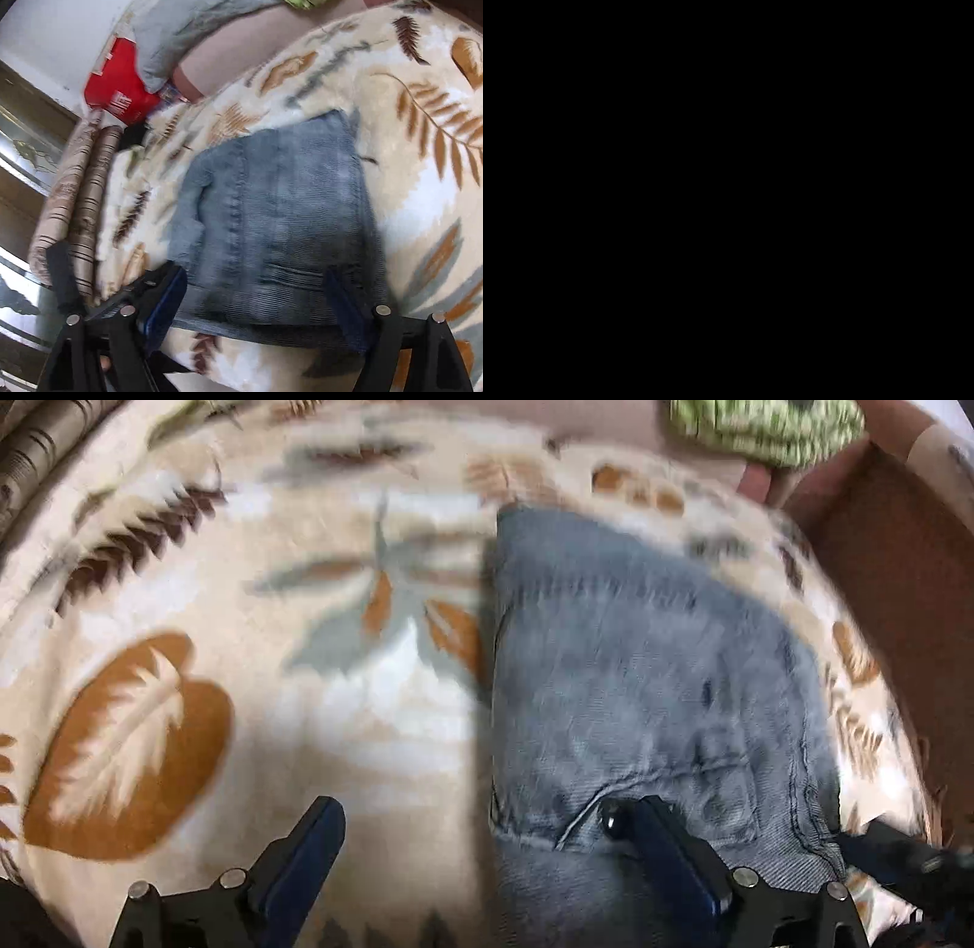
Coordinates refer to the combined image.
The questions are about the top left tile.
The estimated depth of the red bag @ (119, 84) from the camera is 64.0 cm.
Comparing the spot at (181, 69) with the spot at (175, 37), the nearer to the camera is the spot at (175, 37).
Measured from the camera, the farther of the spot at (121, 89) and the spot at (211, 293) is the spot at (121, 89).
